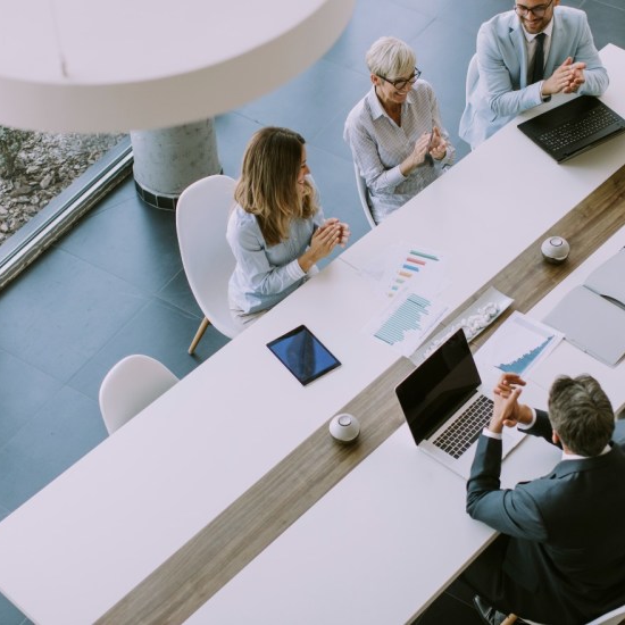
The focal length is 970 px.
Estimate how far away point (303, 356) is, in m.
3.533
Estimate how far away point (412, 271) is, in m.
3.820
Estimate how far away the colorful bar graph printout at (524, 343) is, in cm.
361.3
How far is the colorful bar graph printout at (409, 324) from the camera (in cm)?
364.8
